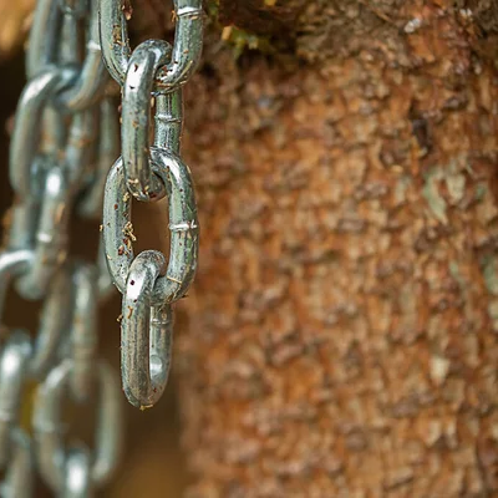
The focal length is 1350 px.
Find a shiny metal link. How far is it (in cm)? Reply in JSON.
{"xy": [141, 118], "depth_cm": 33.1}
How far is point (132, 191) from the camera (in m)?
0.342
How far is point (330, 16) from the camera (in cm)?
42.4
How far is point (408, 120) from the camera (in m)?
0.434
